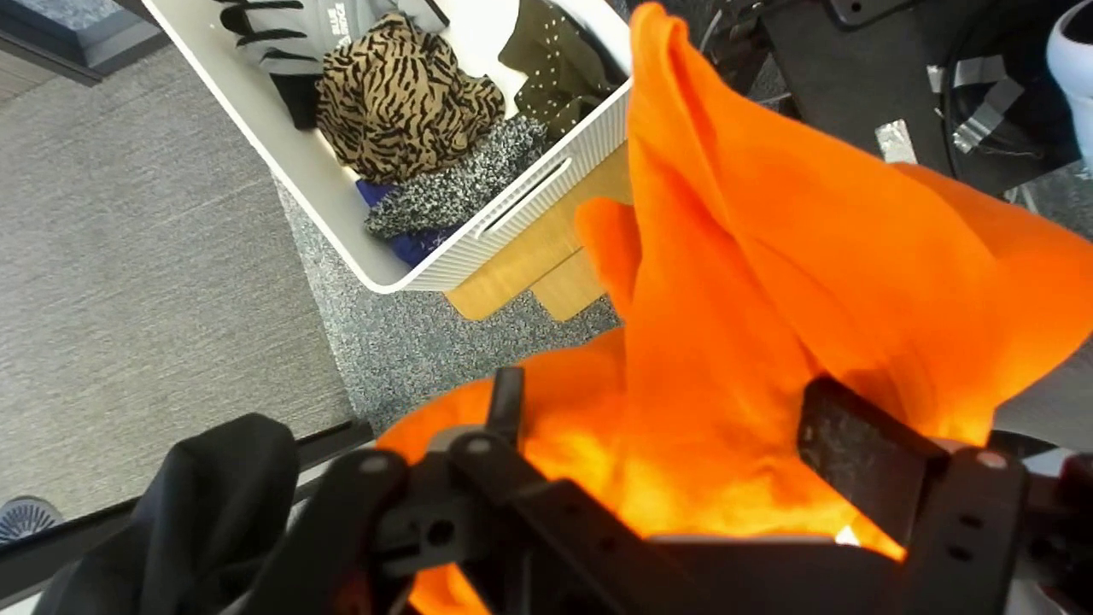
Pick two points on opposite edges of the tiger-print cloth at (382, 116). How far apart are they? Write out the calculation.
Physical span ≈ 16.9 cm
Opposite edges: (340, 161), (450, 48)
Span in pixels = √((450 - 340)² + (161 - 48)²) = 158 px
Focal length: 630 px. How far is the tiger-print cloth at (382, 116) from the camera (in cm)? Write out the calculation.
Depth = focal length × physical span / span in pixels = 630 × 16.9 / 158 = 67.4 cm
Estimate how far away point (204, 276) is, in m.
1.47
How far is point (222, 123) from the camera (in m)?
1.46
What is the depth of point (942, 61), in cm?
45.2
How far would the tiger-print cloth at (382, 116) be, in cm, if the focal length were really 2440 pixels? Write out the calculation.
Depth = focal length × physical span / span in pixels = 2440 × 16.9 / 158 = 261.0 cm
